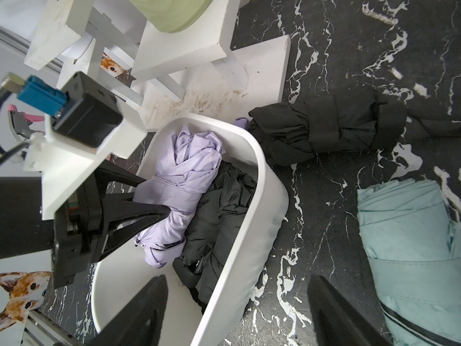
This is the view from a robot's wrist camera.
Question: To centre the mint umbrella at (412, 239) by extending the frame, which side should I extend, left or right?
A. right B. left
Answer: A

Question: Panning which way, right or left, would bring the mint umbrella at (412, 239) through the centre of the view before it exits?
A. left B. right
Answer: B

